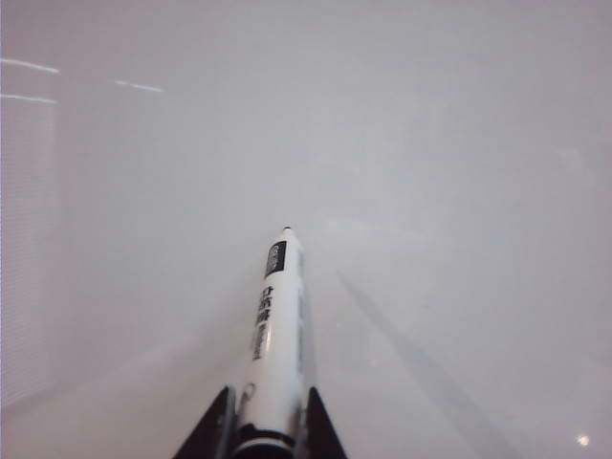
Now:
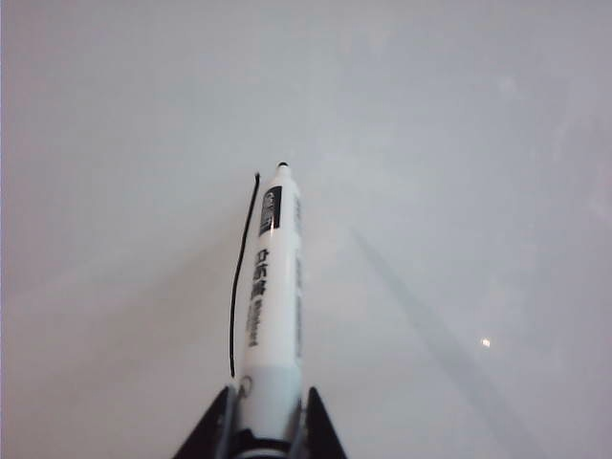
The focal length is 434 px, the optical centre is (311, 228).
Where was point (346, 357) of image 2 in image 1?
[445, 436]
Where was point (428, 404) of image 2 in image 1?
out of view
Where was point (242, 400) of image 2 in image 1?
on the gripper
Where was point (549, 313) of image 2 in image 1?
out of view
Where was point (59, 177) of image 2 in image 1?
[143, 247]
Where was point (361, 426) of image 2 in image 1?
out of view
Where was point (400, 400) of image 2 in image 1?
out of view
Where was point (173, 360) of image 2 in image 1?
hidden
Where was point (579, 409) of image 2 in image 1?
out of view
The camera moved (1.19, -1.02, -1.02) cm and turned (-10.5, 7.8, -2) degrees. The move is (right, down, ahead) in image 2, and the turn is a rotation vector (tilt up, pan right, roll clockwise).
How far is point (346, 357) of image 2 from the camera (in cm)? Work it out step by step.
In image 1: (445, 436)
Lens distortion: small
With the camera's turn undone = (445, 436) rotated by (10.5, -7.8, 2) degrees = (371, 344)
Parallax in x = 371 − 346 = 25 px
Pixels from centre = 371 − 311 = 60 px
Depth = (focal length × move right − pixels from centre × move ahead) ÷ parallax = (434 × 1.19 − 60 × (-1.02)) ÷ 25 = (516.46 − (-61.2)) ÷ 25 = 577.66 ÷ 25 = 23.1 cm
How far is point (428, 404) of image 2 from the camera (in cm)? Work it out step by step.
In image 1: out of view, so can't triangulate
Depth ≈ 22.8 cm
